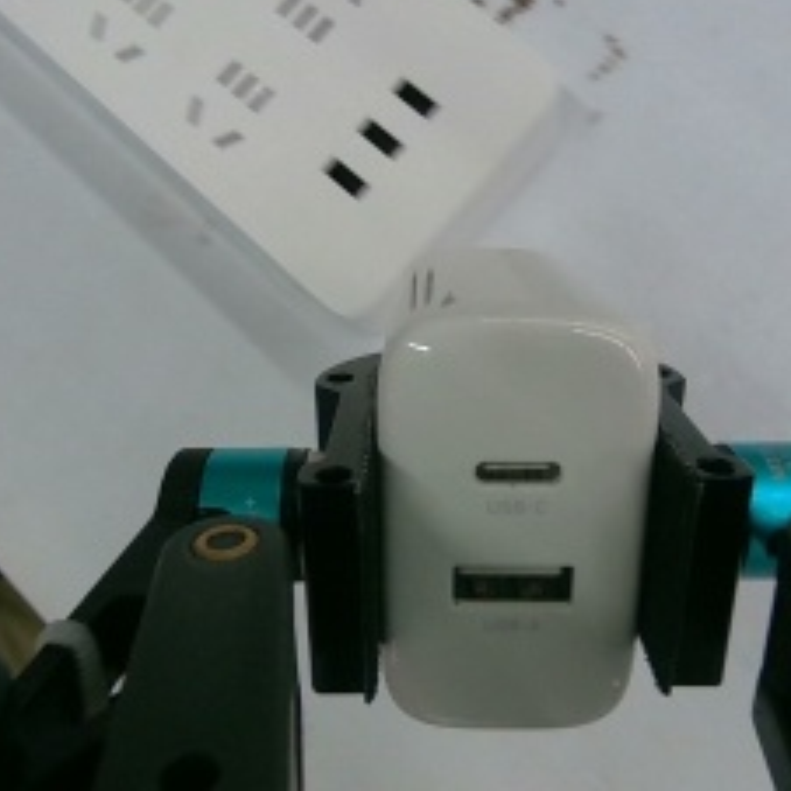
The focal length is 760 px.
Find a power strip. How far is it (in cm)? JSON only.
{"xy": [302, 71], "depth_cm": 20.7}
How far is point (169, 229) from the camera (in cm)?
24.0
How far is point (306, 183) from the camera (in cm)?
20.3
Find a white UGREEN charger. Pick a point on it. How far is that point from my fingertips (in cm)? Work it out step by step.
Where the fingertips would meet: at (472, 414), depth ≈ 11.2 cm
White UGREEN charger: at (519, 379), depth ≈ 8.2 cm
Forward = object depth - fingertip depth = 8.2 - 11.2 = -3.0 cm
Right of the fingertips ≈ 0.3 cm
Down from the fingertips ≈ -0.6 cm
Straight-line distance = √(forward² + right² + down²) = √((-3.0)² + 0.3² + (-0.6)²) = 3.1 cm
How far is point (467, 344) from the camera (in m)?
0.08
